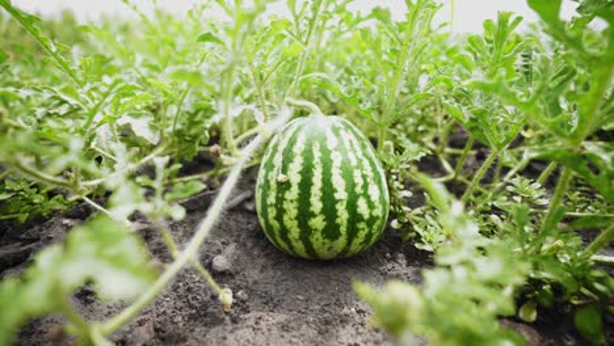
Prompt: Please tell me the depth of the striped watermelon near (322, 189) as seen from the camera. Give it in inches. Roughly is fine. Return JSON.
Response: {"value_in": 32}

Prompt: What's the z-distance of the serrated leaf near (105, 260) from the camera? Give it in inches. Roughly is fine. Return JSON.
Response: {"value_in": 17}

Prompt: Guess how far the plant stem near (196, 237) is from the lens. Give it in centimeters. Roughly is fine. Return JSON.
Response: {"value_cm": 58}

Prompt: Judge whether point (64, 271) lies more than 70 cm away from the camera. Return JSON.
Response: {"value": false}

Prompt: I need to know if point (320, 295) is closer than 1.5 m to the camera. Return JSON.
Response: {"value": true}

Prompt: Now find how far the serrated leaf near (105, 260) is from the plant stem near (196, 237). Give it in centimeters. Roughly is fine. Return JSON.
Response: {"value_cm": 15}

